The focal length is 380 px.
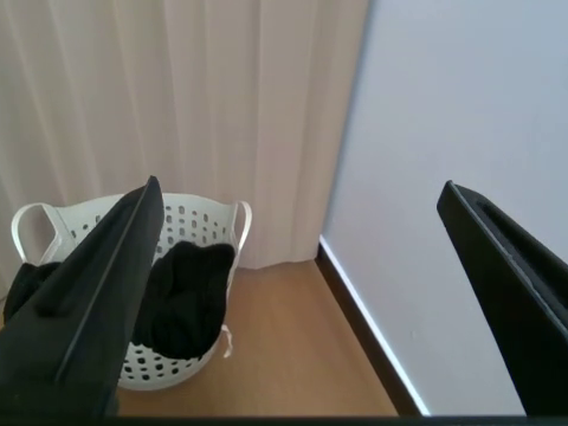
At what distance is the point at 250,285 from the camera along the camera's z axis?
1.146 m

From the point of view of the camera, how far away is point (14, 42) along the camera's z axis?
673 millimetres

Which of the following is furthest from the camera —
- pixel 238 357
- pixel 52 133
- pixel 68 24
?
pixel 238 357

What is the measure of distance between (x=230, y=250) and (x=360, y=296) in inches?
17.69

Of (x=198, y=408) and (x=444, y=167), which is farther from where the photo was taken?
(x=198, y=408)

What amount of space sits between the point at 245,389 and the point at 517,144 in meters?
0.742

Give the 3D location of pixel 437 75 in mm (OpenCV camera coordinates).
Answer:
(259, -234, 660)

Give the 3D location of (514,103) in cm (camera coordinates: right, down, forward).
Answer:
(31.4, -15.0, 53.4)

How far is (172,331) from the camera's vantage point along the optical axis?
648mm

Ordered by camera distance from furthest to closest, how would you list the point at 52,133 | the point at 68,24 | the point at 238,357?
1. the point at 238,357
2. the point at 52,133
3. the point at 68,24

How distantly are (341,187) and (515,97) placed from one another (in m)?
0.537

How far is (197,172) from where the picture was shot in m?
0.923

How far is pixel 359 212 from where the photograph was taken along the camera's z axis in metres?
0.967

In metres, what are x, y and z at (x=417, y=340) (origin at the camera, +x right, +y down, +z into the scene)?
(0.276, 0.265, 0.811)

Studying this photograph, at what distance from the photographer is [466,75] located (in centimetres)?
60.4

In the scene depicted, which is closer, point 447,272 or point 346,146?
point 447,272

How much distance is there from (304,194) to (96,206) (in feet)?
1.722

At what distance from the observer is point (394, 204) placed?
2.701 feet

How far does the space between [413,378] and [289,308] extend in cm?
38.0

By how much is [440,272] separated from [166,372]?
0.592 m

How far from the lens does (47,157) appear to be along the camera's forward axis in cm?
82.3

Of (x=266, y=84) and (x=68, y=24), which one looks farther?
(x=266, y=84)

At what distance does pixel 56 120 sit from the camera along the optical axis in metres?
0.768
